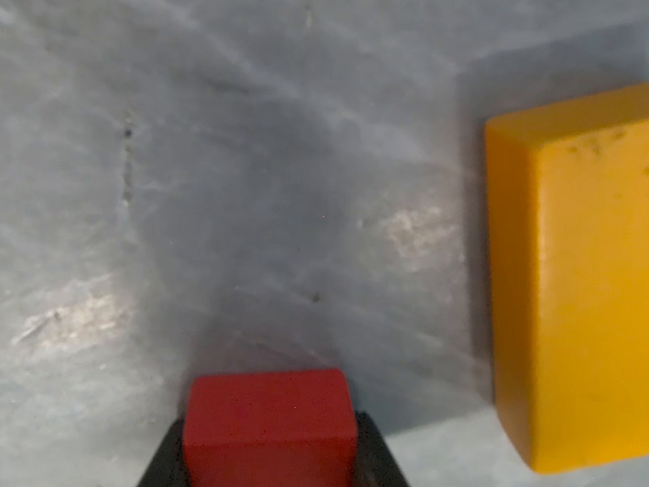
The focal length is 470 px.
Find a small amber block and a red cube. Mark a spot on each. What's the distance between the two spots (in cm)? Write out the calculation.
Small amber block: pixel (606, 167), depth ≈ 6.6 cm
Red cube: pixel (268, 431), depth ≈ 8.2 cm
Gap across the image ≈ 6.5 cm
Depth gap = 8.2 - 6.6 = 1.6 cm
Total distance = sqrt(gap across the image^2 + depth gap^2) = sqrt(6.5^2 + 1.6^2) = 6.7 cm
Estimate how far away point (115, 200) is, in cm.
7.9
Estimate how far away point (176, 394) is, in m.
0.09
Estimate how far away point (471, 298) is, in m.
0.09
